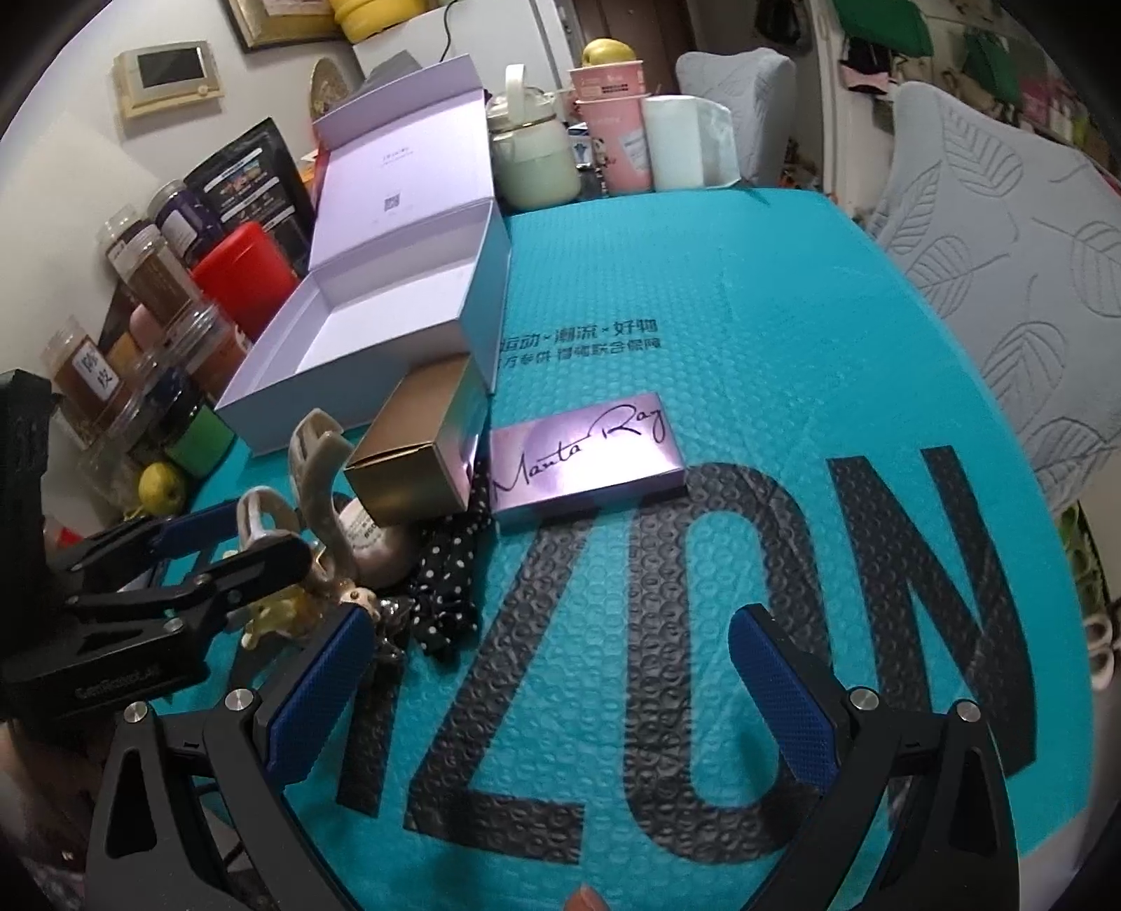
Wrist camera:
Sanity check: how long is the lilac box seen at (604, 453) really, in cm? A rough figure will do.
Around 9 cm.

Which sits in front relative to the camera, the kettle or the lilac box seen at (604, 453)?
The lilac box.

